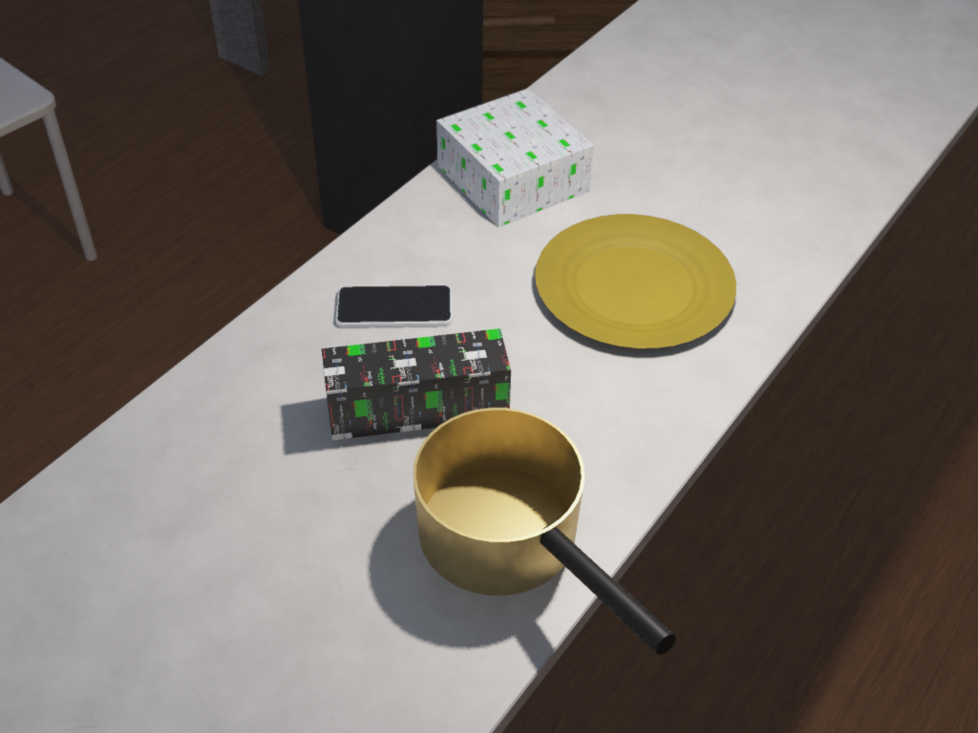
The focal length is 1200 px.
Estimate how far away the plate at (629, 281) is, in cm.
151.4
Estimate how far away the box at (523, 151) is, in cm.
161.8
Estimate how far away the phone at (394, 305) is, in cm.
148.7
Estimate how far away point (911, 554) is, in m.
2.387
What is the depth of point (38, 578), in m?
1.204
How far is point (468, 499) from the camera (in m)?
1.275
